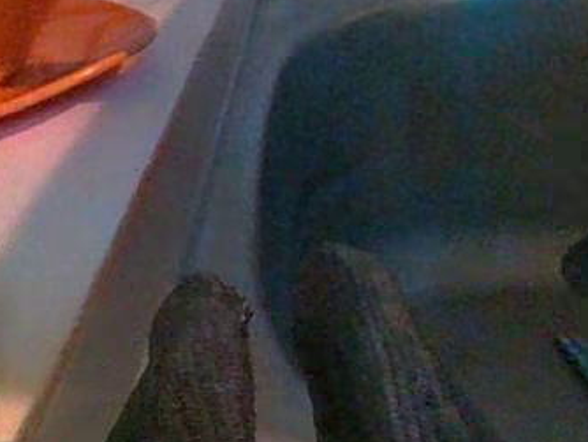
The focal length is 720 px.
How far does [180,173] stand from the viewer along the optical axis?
0.23 meters

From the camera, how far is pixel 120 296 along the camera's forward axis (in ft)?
0.55

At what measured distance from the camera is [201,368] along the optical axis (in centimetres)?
7.5

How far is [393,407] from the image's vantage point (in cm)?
6.7

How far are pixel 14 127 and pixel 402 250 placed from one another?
8.98 inches

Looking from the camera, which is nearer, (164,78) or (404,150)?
(164,78)

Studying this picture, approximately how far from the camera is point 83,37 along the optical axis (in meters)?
0.31

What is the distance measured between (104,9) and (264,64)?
85 mm

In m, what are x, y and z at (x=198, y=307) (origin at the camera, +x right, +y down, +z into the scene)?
(-0.012, 0.011, 0.086)

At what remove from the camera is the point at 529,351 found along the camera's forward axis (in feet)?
1.27

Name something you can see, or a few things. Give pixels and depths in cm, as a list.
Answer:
- counter (90, 182): 22.8 cm

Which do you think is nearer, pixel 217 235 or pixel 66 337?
pixel 66 337

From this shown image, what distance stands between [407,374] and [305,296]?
0.02m

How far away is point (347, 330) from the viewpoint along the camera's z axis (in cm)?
7.8

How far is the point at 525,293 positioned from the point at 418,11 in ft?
0.56

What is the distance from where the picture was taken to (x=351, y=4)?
37.1cm

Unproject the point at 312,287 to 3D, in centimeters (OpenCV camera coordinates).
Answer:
(0.2, 0.9, 9.1)
